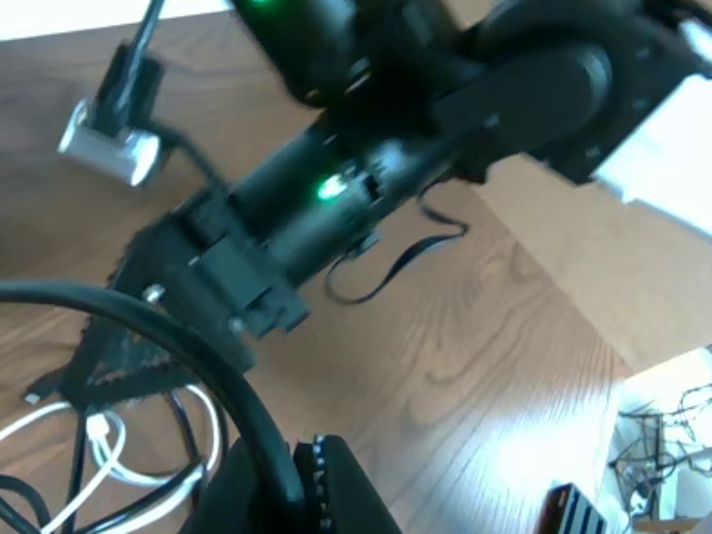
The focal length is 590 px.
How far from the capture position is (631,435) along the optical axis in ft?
8.832

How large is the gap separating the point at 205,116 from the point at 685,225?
542 millimetres

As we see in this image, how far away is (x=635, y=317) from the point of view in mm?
964

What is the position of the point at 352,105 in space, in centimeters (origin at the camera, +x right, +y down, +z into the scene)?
(-0.2, -6.8, 25.0)

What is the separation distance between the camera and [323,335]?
1.975ft

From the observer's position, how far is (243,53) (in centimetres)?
78.4

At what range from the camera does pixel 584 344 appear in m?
0.943

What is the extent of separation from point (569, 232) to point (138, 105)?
83.4cm

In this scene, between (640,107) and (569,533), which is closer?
(640,107)

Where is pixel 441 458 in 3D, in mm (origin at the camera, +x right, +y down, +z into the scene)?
(85, 197, 617)

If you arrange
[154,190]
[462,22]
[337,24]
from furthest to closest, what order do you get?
[462,22] > [154,190] > [337,24]

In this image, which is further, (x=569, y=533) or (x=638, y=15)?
(x=569, y=533)

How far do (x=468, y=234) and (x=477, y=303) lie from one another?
0.427ft

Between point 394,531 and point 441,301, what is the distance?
0.705 metres

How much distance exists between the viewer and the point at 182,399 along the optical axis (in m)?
0.464

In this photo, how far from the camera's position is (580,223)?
0.947 metres

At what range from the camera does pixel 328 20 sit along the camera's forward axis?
0.737 ft

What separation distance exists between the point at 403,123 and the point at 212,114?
482 millimetres

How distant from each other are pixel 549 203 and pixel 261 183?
78.7cm

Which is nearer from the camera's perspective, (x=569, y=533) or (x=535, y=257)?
(x=569, y=533)

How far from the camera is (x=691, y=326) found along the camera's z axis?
0.932 m

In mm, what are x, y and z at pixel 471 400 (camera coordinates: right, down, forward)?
(131, 155, 700)

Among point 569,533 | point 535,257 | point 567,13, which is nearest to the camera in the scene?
point 567,13
